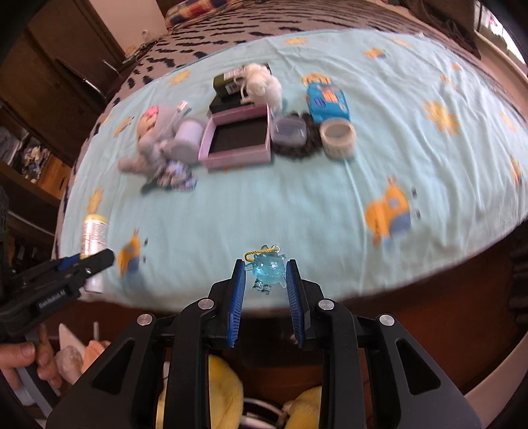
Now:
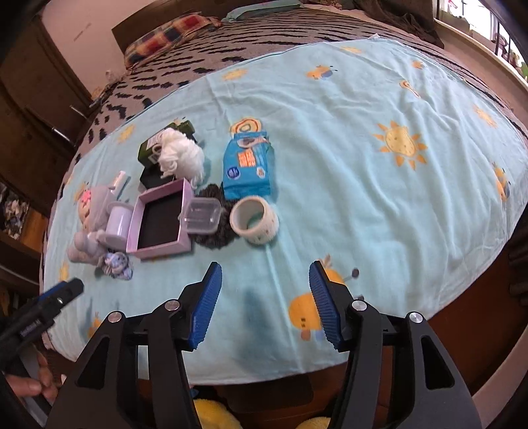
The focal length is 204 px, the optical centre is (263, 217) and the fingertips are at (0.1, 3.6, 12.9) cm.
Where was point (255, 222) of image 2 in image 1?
[342, 139]
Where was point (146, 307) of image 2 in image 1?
[211, 217]
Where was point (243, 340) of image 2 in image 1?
[321, 240]
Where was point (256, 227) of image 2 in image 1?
[344, 142]
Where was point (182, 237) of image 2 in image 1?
[268, 147]
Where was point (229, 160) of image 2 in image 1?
[314, 95]
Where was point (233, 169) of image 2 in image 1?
[320, 100]
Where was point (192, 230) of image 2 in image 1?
[282, 140]
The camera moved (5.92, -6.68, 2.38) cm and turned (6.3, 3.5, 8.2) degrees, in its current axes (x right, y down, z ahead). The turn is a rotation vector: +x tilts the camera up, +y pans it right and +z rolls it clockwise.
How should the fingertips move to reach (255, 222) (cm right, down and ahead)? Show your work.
Same point in image 1: (342, 139)
Lens distortion: too large to triangulate
Depth ≈ 16.9 cm
Right of the camera = (x − centre x) × depth / focal length = (255 − 263) × 16.9 / 204 = -0.7 cm
Down from the camera = (y − centre y) × depth / focal length = (222 − 217) × 16.9 / 204 = 0.4 cm
From the fingertips = (right, down, depth) − fingertips = (-0.7, 0.4, 16.9) − (0.1, 3.6, 12.9) = (-0.8, -3.2, 4.0) cm
Would the fingertips close on that exact spot? no
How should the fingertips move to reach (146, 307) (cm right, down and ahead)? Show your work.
Same point in image 1: (211, 217)
Lens distortion: too large to triangulate
Depth ≈ 17.2 cm
Right of the camera ≈ -12.2 cm
Down from the camera ≈ 9.5 cm
From the fingertips = (right, down, depth) − fingertips = (-12.2, 9.5, 17.2) − (0.1, 3.6, 12.9) = (-12.3, 5.9, 4.3) cm
Would the fingertips close on that exact spot? no
